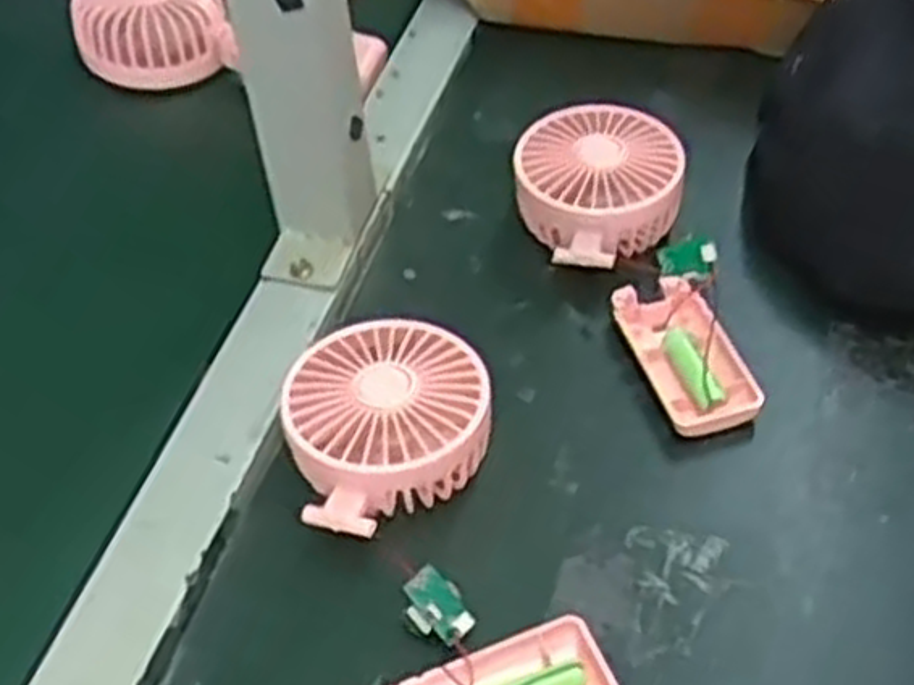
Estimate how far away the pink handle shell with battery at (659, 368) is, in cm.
54.9
